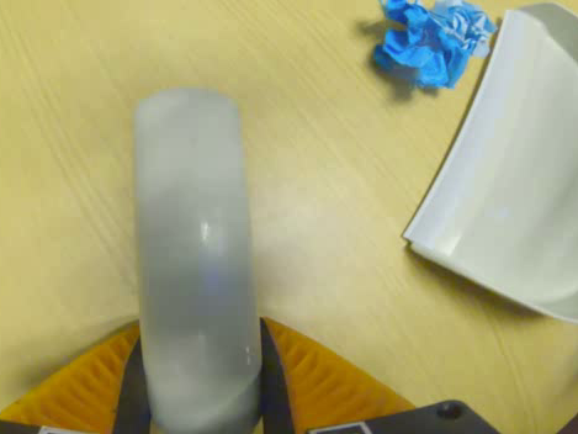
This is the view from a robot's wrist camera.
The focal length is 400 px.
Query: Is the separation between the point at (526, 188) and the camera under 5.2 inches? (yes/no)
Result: No.
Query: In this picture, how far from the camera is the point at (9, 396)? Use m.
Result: That's 0.131 meters.
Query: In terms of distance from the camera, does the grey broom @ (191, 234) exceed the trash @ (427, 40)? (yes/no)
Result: No.
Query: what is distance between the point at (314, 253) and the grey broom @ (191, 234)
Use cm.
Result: Around 7.5 centimeters, point to point.
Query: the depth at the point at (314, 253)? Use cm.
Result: Depth: 18.0 centimeters.
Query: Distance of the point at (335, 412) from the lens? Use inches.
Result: Roughly 3.8 inches from the viewpoint.
